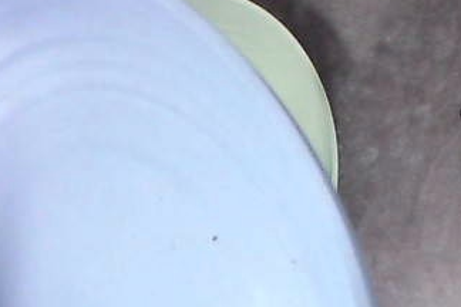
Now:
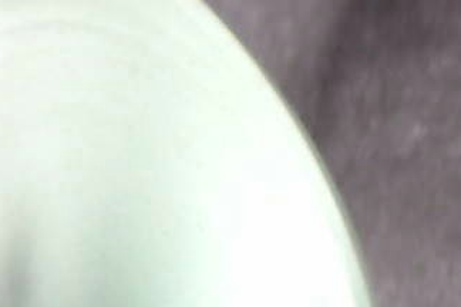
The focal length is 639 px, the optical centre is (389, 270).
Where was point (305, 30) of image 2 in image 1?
hidden
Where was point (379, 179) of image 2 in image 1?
hidden
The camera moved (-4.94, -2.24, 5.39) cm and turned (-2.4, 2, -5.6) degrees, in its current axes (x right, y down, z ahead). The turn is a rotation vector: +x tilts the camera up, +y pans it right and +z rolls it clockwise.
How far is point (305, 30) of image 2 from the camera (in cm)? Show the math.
Match in image 1: hidden, so can't triangulate
Estimated depth ≈ 32.1 cm
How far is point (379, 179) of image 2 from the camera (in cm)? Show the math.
Match in image 1: hidden, so can't triangulate
Estimated depth ≈ 31.4 cm
